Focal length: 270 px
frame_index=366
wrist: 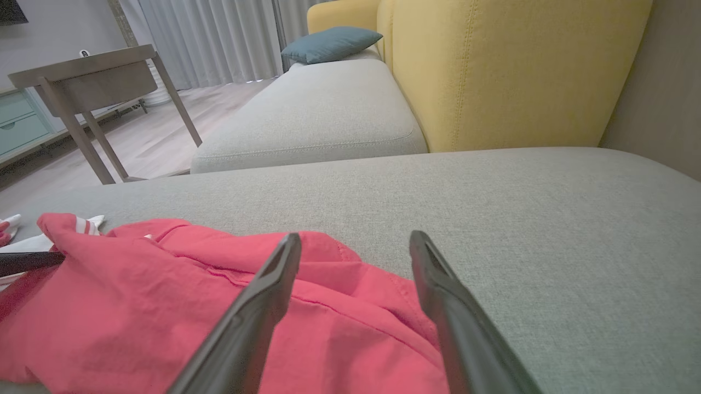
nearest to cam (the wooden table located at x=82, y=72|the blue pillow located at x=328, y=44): the wooden table
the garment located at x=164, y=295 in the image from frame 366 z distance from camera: 17.8 cm
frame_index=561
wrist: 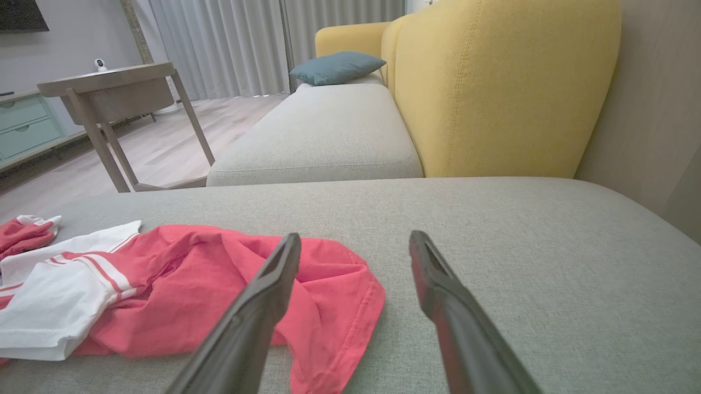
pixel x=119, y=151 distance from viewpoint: 127.2 cm
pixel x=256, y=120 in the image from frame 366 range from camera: 67.7 cm
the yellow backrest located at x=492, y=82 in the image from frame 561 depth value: 47.9 cm
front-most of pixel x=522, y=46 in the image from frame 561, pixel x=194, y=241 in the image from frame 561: pixel x=194, y=241 in the image from frame 561
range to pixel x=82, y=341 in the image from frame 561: 22.8 cm
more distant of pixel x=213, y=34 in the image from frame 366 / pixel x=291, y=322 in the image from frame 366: pixel x=213, y=34 in the image from frame 366
